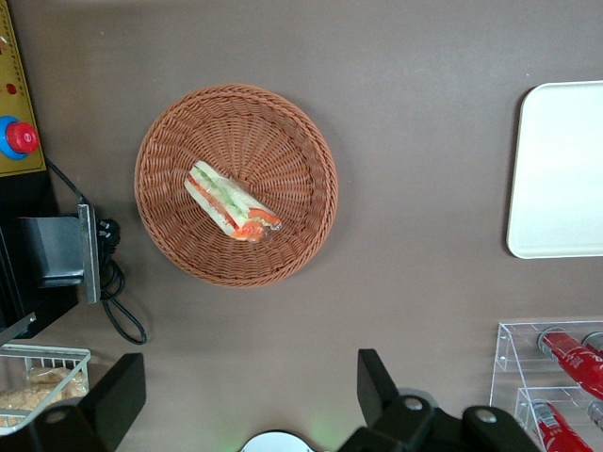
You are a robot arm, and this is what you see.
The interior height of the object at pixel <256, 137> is 4 cm.
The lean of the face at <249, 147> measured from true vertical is 85 degrees.
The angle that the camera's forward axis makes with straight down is 15 degrees.
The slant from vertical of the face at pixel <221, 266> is 37 degrees.
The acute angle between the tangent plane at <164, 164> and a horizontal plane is 57 degrees.
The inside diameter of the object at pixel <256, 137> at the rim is 27 cm.
